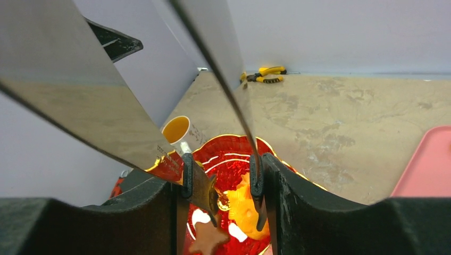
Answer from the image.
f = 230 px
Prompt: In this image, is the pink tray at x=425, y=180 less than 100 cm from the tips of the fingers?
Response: Yes

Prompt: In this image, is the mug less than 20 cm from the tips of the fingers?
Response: No

